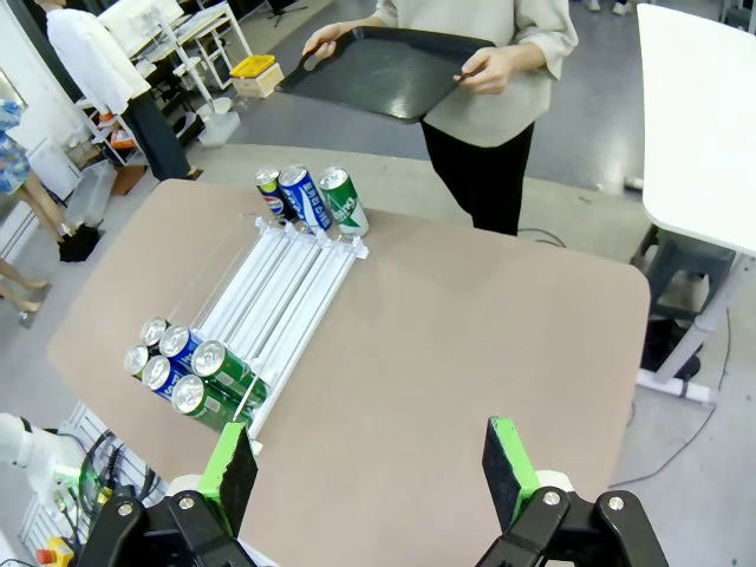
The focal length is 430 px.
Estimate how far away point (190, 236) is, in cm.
89.6
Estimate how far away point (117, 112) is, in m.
1.933
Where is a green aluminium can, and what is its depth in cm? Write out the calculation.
Pixel: (337, 186)
Endpoints: (331, 209), (356, 196)
Apparent span = sqrt((356 - 331)^2 + (209 - 196)^2) = 28 px
Real span ≈ 4.6 cm
Distance from the camera = focal length * real span / apparent span = 430 * 4.6 / 28 = 70.6 cm
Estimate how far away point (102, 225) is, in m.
2.689
